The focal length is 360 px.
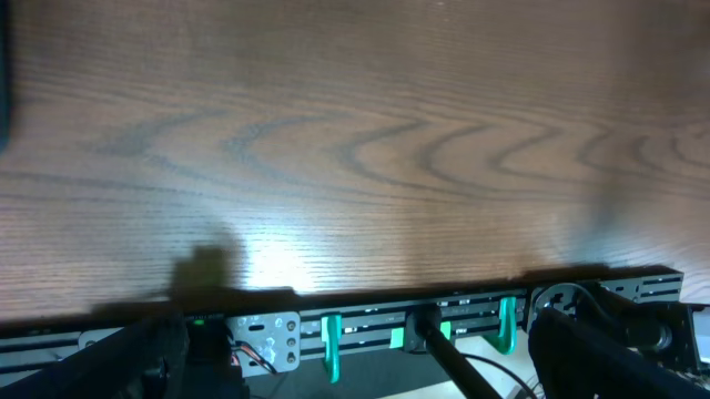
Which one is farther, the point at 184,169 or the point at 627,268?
the point at 627,268

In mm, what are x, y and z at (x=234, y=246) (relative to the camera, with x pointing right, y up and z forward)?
(-128, -48, 373)

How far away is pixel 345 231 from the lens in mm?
405

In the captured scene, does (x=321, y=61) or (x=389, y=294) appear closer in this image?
(x=321, y=61)

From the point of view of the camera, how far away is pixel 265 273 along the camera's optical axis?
1.271 ft

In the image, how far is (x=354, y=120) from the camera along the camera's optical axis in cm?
38.5

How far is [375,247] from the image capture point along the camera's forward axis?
1.374ft

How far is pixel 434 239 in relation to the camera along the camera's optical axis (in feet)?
1.44

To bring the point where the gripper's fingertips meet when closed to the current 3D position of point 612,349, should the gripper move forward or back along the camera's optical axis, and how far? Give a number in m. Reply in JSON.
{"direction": "back", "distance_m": 0.025}

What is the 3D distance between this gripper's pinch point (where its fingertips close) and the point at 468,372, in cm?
27.7

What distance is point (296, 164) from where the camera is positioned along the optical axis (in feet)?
1.24

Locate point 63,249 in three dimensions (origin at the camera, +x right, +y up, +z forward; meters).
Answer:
(-0.272, -0.046, 0.329)

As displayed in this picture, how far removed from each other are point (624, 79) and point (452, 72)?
0.26 meters

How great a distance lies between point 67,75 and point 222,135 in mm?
133

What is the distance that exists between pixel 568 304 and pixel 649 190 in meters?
0.22

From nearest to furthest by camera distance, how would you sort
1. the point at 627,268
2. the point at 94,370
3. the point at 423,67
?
1. the point at 94,370
2. the point at 423,67
3. the point at 627,268

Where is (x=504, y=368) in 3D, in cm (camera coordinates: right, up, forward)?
(20.3, -23.4, 49.6)

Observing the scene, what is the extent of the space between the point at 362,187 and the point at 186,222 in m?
0.18

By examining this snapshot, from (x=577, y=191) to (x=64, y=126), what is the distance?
23.11 inches

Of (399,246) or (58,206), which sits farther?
(399,246)

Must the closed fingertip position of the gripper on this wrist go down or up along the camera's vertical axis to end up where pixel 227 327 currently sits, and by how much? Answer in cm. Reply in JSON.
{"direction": "down", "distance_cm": 9.4}

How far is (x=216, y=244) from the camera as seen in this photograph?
36.8cm

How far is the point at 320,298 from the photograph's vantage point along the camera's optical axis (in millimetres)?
410

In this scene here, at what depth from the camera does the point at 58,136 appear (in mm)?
313

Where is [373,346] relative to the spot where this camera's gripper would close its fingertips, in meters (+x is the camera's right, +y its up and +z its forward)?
(0.019, -0.139, 0.328)

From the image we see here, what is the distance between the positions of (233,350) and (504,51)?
1.463ft

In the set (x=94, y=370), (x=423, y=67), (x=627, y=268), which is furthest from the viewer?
(x=627, y=268)
